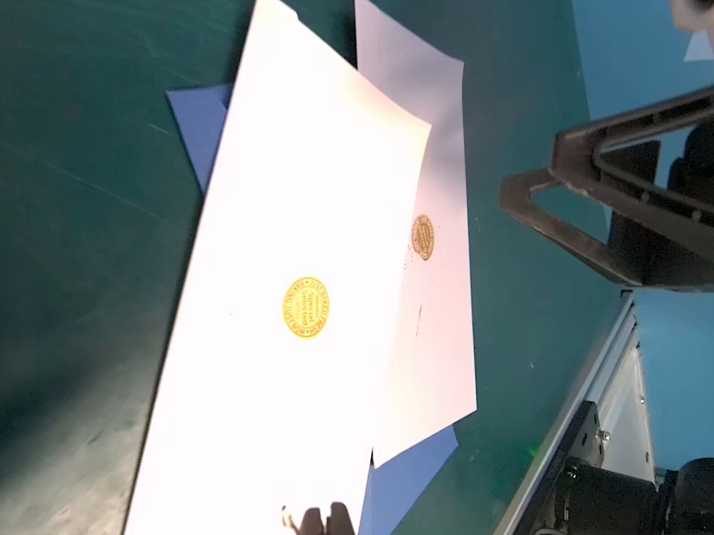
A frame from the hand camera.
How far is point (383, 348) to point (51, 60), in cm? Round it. 18 centimeters
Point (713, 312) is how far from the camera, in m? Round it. 0.53 meters
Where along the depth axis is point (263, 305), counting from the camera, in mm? 170 millimeters
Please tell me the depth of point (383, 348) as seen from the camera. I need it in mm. 222 millimeters
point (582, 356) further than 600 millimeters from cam nope
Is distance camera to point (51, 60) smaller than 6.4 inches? yep
